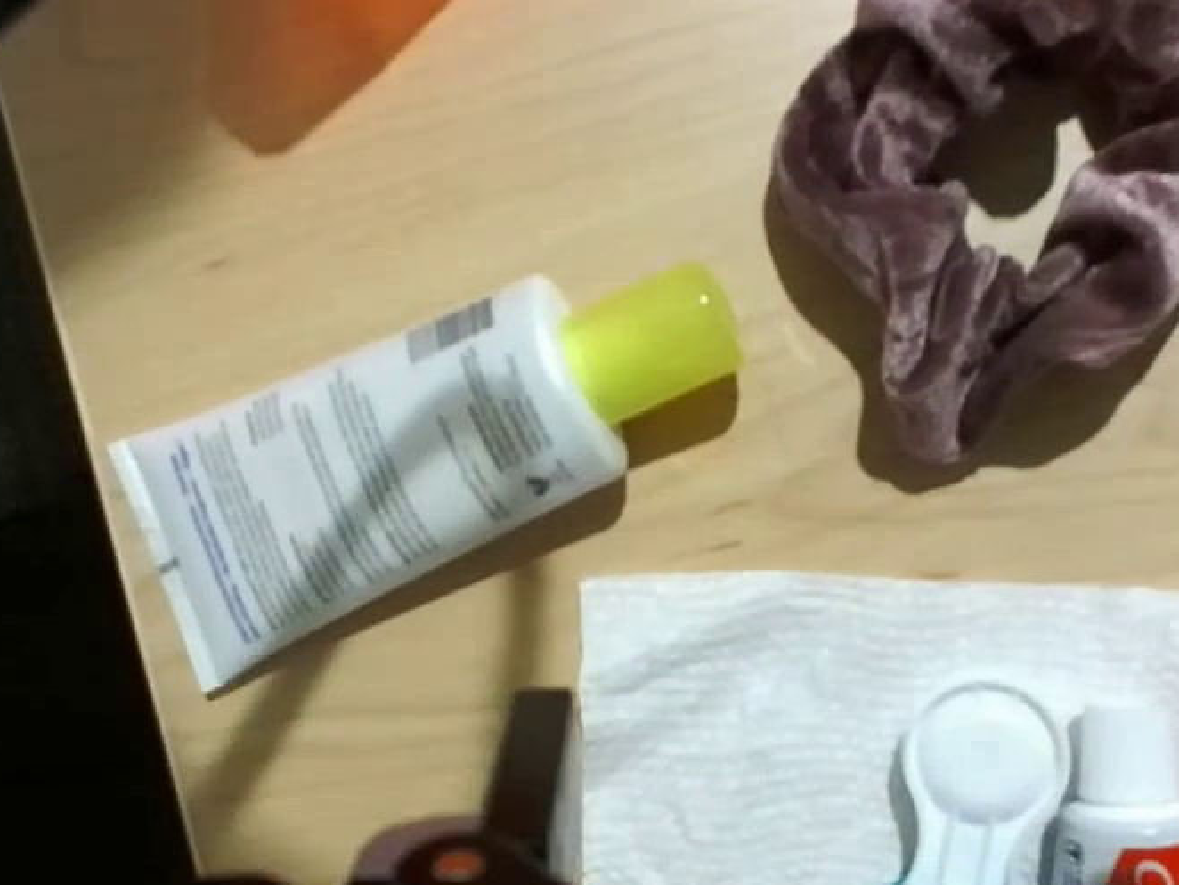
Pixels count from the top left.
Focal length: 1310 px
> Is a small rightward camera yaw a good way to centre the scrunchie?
yes
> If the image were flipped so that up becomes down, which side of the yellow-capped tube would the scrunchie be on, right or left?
right
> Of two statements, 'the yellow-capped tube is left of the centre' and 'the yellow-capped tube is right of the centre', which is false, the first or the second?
the second
